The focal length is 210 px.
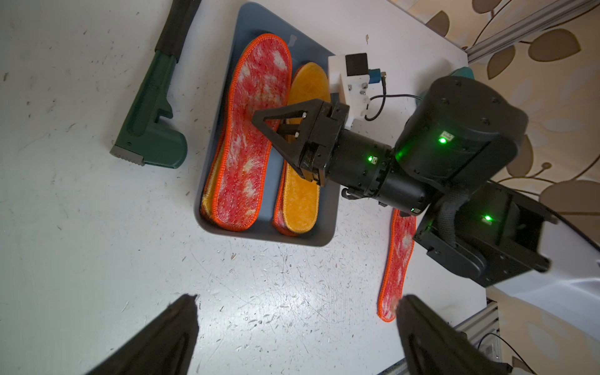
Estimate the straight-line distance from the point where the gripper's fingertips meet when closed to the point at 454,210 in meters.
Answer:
0.16

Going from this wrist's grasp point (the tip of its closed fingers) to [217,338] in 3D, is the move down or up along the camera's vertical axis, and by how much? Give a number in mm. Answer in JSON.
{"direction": "down", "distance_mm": 121}

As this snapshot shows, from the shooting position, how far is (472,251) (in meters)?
0.17

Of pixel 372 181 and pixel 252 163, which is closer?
pixel 372 181

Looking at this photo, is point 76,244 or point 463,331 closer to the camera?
point 76,244

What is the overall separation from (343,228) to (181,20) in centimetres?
34.9

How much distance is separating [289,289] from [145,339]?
0.26 metres

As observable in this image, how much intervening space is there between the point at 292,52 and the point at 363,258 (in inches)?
13.50

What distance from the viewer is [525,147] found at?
588 millimetres

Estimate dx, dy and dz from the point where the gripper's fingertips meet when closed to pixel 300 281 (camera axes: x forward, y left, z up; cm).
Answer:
(21.7, -0.3, -8.1)

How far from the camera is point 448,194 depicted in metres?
0.18

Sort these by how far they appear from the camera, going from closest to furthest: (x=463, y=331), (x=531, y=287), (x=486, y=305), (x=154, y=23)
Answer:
1. (x=531, y=287)
2. (x=154, y=23)
3. (x=463, y=331)
4. (x=486, y=305)

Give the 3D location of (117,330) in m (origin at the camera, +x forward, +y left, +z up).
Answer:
(0.209, 0.182, -0.135)

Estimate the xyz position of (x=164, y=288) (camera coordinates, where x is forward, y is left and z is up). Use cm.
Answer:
(23.0, 14.8, -10.5)

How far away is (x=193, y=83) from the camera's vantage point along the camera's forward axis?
259mm

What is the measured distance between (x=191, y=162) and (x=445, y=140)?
0.26 meters

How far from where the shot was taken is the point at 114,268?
0.21 m

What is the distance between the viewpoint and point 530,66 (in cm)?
58.1

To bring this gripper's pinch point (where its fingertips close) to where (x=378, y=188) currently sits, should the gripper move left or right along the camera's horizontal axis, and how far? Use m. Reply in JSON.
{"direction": "right", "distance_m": 0.082}

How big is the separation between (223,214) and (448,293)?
55.9 centimetres

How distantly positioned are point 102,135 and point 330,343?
1.291ft

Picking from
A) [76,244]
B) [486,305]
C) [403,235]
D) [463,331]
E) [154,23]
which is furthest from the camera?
[486,305]

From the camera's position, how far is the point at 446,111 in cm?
13.9

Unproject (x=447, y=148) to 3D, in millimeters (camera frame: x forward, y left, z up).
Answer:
(151, -107, 26)

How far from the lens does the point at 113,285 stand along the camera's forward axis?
0.689 feet

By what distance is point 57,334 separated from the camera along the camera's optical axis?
0.19 m

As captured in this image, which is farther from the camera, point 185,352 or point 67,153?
point 67,153
